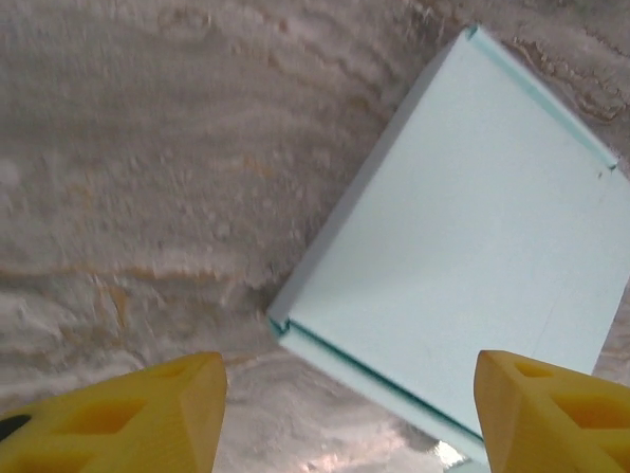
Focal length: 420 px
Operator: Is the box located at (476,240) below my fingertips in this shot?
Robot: no
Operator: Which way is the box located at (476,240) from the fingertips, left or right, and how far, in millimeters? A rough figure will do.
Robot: 52 mm to the right
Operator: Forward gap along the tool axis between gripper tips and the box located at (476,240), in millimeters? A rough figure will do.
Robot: 82 mm
